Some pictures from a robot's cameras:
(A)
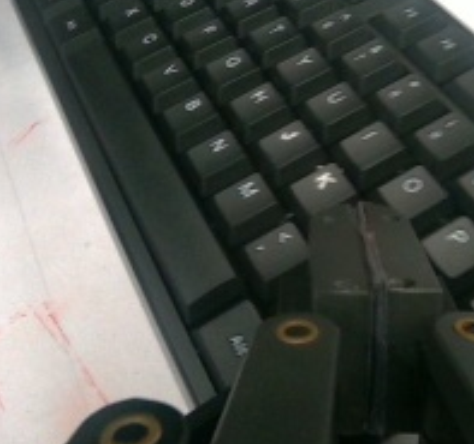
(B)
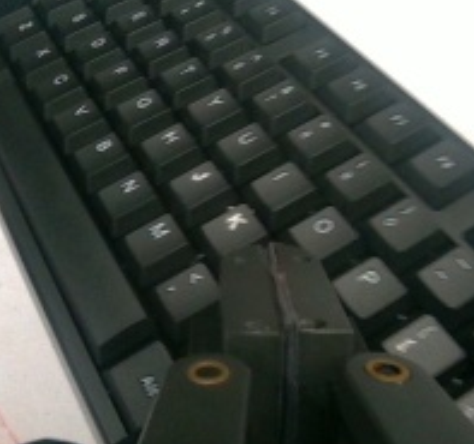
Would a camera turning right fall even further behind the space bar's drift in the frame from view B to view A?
no
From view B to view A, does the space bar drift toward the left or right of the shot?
right
